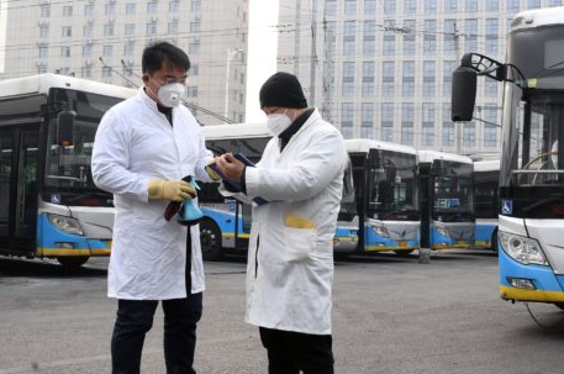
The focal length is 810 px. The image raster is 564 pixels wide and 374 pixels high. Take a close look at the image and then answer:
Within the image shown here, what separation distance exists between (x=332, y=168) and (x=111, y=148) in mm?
1180

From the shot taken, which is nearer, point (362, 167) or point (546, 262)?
point (546, 262)

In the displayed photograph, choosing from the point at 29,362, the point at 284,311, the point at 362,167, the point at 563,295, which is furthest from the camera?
the point at 362,167

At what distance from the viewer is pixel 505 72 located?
24.8 feet

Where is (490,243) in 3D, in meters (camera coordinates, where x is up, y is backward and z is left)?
(-1.83, -25.82, -6.72)

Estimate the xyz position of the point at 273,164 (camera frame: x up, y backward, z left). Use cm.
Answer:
(11, -401, 4)

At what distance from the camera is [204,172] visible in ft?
14.8

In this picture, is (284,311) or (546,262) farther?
(546,262)

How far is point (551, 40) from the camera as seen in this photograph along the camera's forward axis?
7.44 m

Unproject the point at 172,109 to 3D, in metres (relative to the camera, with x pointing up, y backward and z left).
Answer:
(0.42, -4.47, 0.59)

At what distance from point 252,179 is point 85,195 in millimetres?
9509

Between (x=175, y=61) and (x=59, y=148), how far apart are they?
892 cm

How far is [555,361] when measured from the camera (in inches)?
243

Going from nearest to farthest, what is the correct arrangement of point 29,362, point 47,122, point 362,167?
point 29,362
point 47,122
point 362,167

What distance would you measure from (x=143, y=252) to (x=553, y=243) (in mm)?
4160

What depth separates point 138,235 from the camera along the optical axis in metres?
4.18

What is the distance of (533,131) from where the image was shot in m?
7.40

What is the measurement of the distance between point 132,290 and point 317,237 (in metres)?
1.00

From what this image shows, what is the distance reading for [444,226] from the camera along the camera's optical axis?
22578 millimetres

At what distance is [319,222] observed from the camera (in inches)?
151

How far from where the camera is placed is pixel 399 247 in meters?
20.1

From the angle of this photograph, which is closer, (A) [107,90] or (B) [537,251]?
(B) [537,251]

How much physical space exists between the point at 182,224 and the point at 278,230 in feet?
2.01
